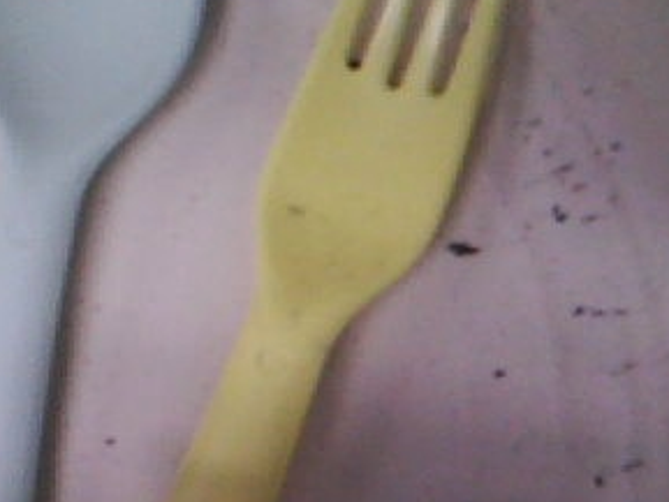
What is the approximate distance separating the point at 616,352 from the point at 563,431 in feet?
0.042

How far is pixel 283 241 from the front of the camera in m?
0.151

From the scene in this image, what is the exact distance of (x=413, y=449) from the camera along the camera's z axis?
15.6cm

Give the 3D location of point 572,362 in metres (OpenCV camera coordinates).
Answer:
(0.032, 0.015, 0.160)

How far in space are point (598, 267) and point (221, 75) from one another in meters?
0.057

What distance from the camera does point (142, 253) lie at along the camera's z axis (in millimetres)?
153

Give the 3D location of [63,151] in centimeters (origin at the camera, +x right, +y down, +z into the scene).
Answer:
(-3.7, -1.4, 15.3)

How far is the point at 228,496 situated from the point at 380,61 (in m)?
0.061

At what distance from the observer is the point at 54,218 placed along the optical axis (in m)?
0.152

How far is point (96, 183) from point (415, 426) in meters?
0.055

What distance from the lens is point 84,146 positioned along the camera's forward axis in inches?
6.04

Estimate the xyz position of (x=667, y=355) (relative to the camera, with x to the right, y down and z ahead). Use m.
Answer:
(0.043, 0.014, 0.155)

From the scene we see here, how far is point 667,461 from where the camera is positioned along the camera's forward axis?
15.3 cm

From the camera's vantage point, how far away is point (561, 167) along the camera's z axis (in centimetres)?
16.1

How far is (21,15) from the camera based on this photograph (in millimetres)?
155

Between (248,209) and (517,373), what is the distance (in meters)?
0.043

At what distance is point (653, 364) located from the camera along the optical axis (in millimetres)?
156
